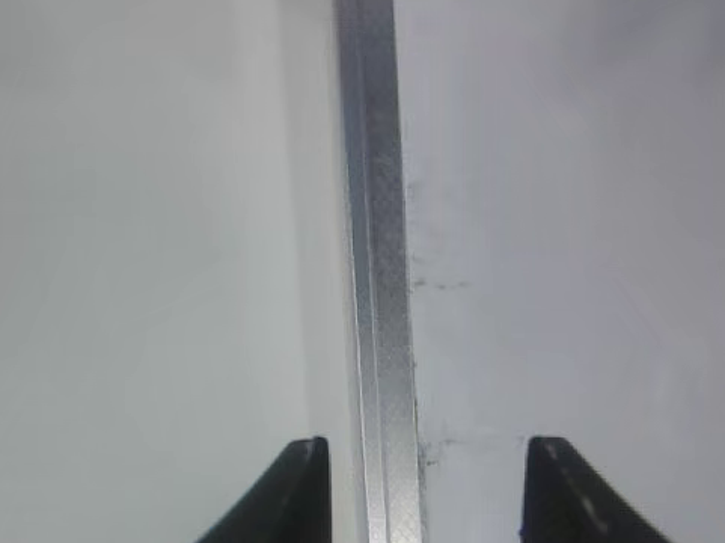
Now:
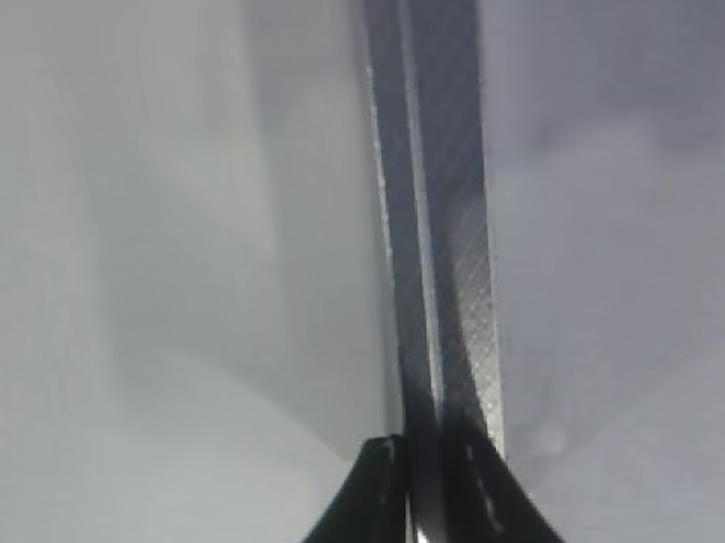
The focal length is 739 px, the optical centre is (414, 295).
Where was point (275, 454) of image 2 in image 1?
[265, 210]
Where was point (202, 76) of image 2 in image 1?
out of view
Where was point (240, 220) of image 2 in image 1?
[257, 63]
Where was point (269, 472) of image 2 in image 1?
[260, 222]
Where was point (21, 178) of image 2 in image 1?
[141, 27]
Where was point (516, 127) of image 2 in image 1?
[412, 20]
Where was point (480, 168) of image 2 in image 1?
[392, 41]
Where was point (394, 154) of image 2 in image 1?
[345, 31]
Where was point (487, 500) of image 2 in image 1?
on the gripper
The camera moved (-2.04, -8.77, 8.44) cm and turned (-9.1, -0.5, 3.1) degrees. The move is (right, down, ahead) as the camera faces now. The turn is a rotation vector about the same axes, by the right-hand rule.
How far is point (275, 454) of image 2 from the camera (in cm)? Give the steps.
Same point in image 1: (265, 210)
Lens distortion: small
Without the rotation = (265, 210) rotated by (9.1, 0.5, -3.1) degrees = (259, 97)
Parallax in y = 97 - 454 = -357 px
Pixels from centre = 97 - 295 = -198 px
Depth = (focal length × move down - pixels from centre × move ahead) / parallax = (739 × (-8.77) - (-198) × 8.44) / (-357) = (-6481.03 - (-1671.12)) / (-357) = -4809.91 / (-357) = 13.5 cm
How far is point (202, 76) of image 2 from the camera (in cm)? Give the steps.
Same point in image 1: out of view, so can't triangulate
Depth by eye ≈ 11.5 cm
